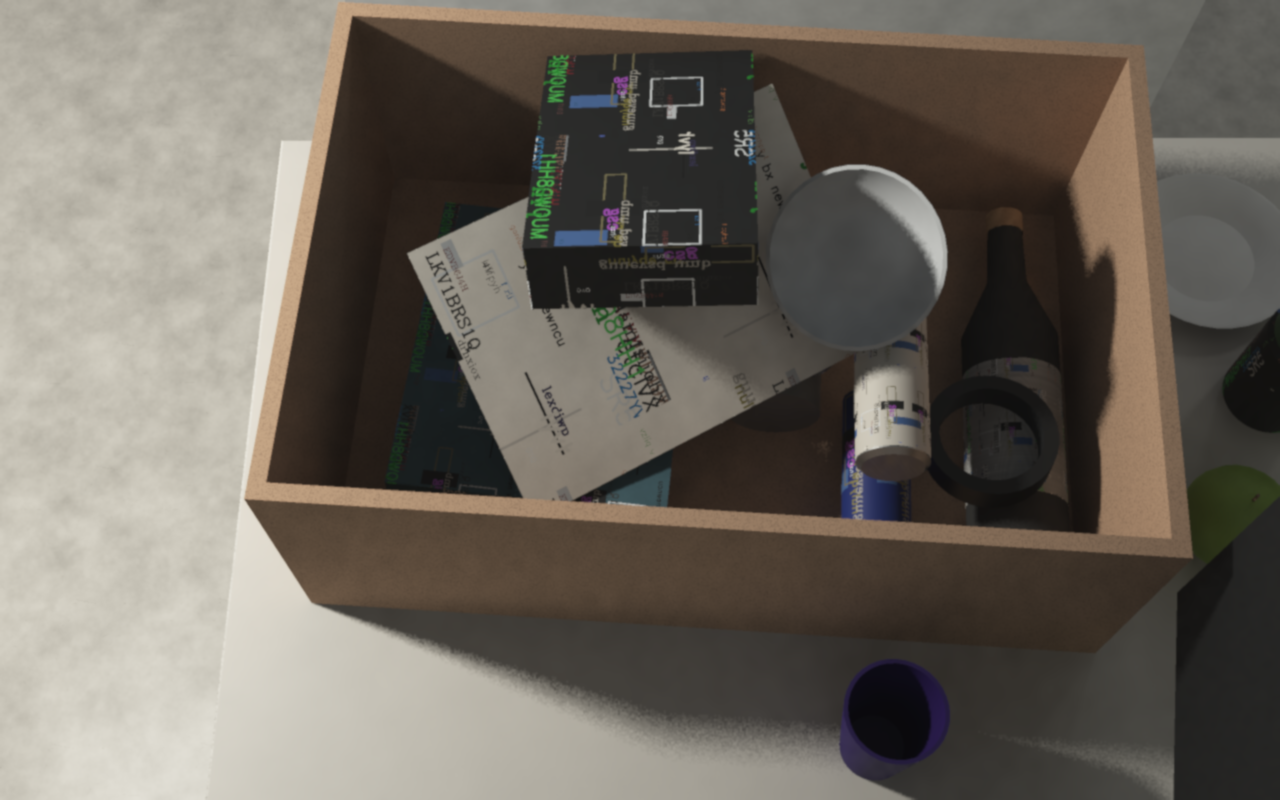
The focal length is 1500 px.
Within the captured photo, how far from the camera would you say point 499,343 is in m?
1.06

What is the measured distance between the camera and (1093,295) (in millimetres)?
1159

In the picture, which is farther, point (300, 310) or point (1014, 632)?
point (1014, 632)

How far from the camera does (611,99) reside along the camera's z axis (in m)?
1.09

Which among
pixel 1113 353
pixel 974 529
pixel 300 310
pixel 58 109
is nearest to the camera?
pixel 974 529

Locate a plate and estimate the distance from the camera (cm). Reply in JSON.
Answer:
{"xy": [1219, 250], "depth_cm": 128.4}

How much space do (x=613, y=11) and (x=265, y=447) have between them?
2.953 ft

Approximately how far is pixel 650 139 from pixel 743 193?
8.9cm

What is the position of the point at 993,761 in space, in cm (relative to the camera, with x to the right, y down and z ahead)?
(26.0, 26.6, 110.4)

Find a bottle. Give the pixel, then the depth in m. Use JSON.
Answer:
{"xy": [1023, 358], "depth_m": 1.156}

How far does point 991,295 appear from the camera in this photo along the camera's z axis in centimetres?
120.1

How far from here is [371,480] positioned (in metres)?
1.19

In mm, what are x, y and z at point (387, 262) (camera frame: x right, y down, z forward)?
(-215, -117, 1278)

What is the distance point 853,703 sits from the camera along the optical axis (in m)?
1.06

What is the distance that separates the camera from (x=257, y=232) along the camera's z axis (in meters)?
2.31

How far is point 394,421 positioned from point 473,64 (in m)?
0.29

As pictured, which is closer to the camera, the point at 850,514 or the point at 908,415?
the point at 908,415

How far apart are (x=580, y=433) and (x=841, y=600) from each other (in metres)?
0.22

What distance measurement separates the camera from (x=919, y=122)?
119.2 cm
